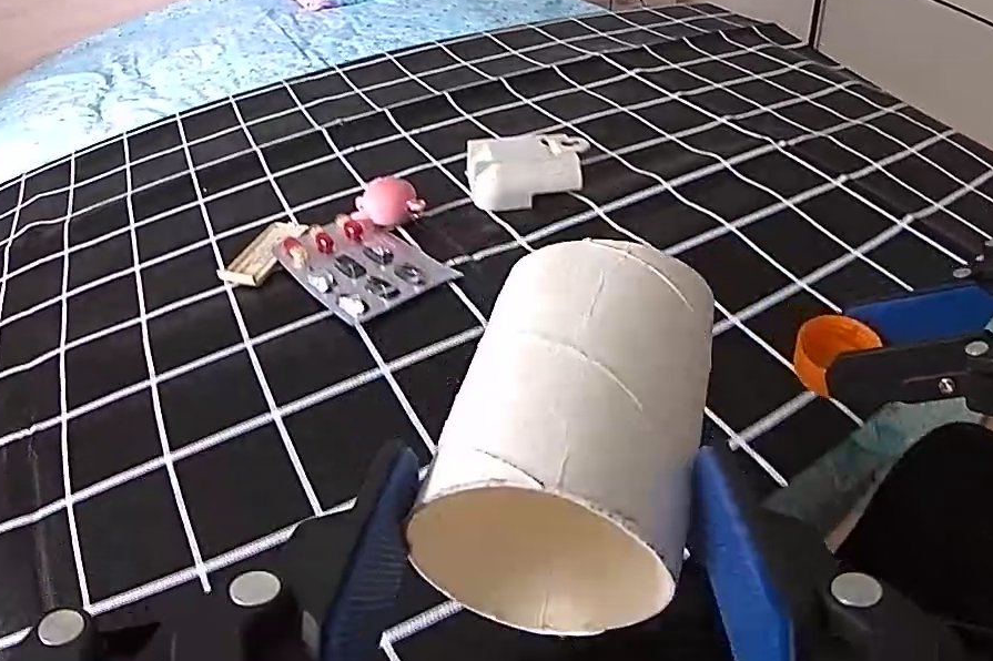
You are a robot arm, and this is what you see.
[request] Would a 2.6 cm slot accommodate the white cardboard tube widthwise? True or false?
[reply] False.
[request] Depth reading at the white cardboard tube? Reply in plain English.
[reply] The range from the camera to the white cardboard tube is 10.4 cm.
[request] Measure the straight-line distance from the pill blister pack at (360, 268) to the white cardboard tube at (550, 514). Reply in plain English.
[reply] The segment joining the pill blister pack at (360, 268) and the white cardboard tube at (550, 514) has a length of 23.8 cm.
[request] How far is the pill blister pack from me, looking through this camera? Reply in plain English.
[reply] The camera depth at the pill blister pack is 31.9 cm.
